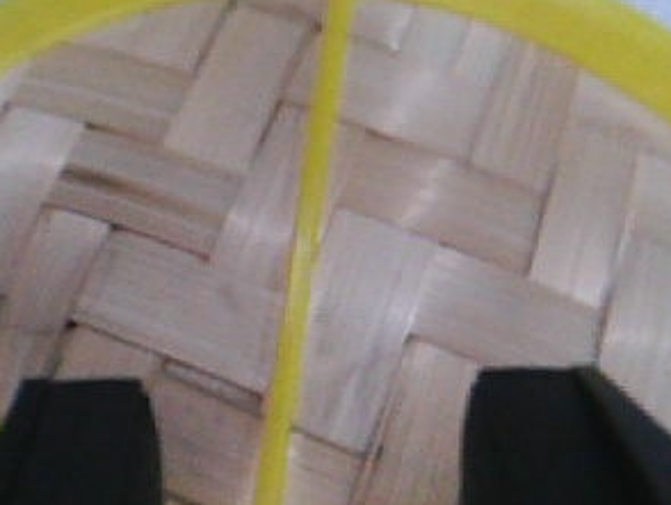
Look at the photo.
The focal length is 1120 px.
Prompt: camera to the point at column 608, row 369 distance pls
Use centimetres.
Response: approximately 18.5 centimeters

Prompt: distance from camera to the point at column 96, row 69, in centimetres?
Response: approximately 19.3 centimeters

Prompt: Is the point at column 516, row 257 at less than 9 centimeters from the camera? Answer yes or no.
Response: no

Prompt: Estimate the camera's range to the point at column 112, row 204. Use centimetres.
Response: approximately 18.3 centimeters

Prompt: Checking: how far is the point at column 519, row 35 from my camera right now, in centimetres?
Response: approximately 20.5 centimeters

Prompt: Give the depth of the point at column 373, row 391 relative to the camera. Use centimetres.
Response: approximately 18.3 centimeters

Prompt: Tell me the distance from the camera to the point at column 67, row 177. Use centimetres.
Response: approximately 18.5 centimeters

